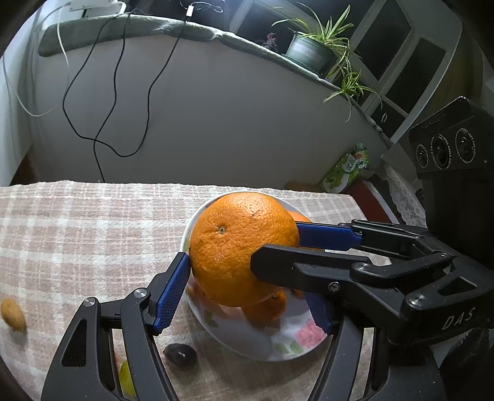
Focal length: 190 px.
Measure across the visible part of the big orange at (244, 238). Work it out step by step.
Actual size ≈ 7.0 cm
Opposite edges: (215, 301), (265, 194)
Size in pixels = sqrt((265 - 215)^2 + (301 - 194)^2) = 118 px
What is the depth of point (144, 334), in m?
0.048
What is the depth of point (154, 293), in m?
0.073
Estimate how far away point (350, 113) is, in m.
0.575
